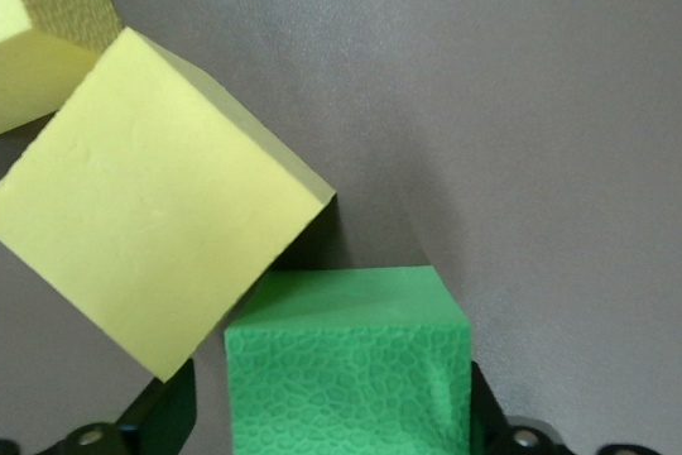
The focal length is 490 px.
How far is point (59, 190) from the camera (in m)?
0.116
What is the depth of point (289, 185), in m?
0.115
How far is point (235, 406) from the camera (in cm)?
11.9
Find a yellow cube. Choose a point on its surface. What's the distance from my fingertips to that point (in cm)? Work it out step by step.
Where the fingertips would meet: at (323, 392), depth ≈ 16.4 cm
Yellow cube: at (149, 204), depth ≈ 11.5 cm
Forward = object depth - fingertip depth = 11.5 - 16.4 = -4.9 cm
Right of the fingertips ≈ -3.8 cm
Down from the fingertips ≈ -6.3 cm
Straight-line distance = sqrt(forward^2 + right^2 + down^2) = sqrt((-4.9)^2 + (-3.8)^2 + (-6.3)^2) = 8.8 cm
